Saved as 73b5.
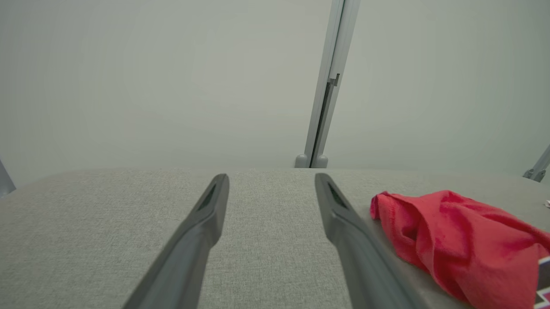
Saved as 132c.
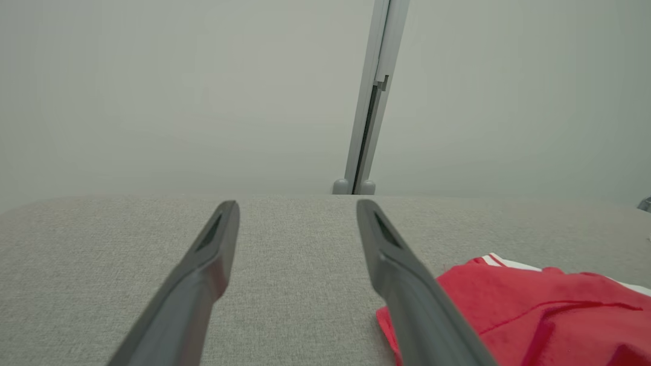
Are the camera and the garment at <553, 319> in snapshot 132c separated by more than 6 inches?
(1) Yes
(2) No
(1)
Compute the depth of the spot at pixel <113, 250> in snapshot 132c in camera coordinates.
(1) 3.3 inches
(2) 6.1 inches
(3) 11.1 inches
(3)
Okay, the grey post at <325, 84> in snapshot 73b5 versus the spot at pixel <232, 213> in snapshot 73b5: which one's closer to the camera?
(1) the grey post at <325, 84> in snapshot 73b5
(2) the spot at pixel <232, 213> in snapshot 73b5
(2)
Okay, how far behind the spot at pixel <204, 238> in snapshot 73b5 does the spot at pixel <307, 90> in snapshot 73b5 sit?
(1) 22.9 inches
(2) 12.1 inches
(1)
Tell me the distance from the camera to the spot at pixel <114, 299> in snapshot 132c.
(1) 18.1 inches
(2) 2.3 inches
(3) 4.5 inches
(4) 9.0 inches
(4)
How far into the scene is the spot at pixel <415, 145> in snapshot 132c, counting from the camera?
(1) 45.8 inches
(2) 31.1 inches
(2)
